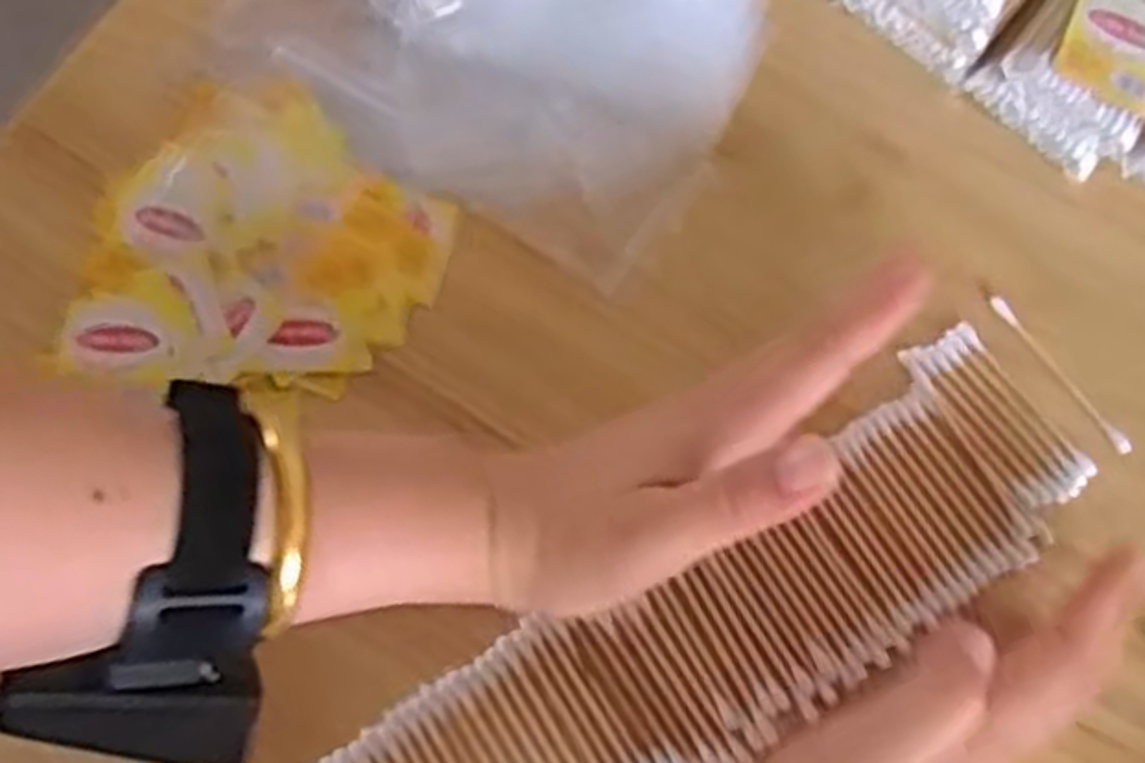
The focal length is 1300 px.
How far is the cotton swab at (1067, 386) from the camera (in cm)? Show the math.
Opposite edges: (987, 294), (1128, 455)
Physical size ≈ 7.8 cm
Apparent size = √((1128 − 987)² + (455 − 294)²) = 214 px
Distance from the camera = focal length × physical size ÷ apparent size = 1300 × 7.8 ÷ 214 = 47.4 cm
